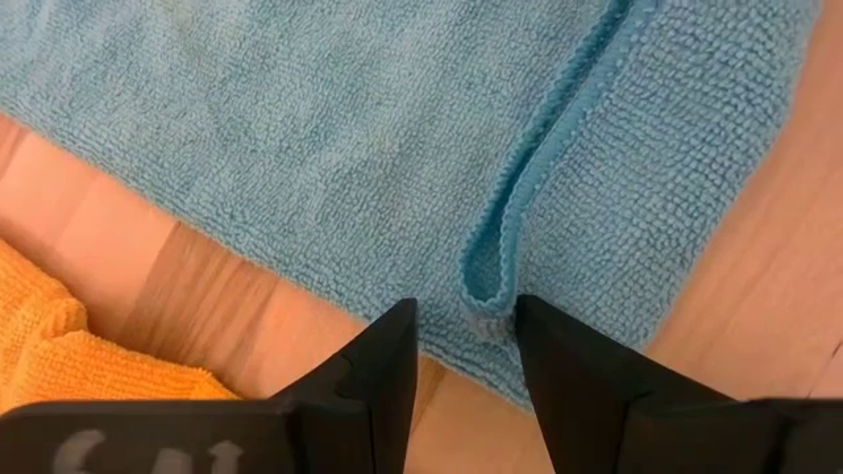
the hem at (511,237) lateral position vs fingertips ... 1.3 cm to the right
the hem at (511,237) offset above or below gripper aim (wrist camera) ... 1.7 cm up
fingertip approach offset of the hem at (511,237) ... 1.2 cm
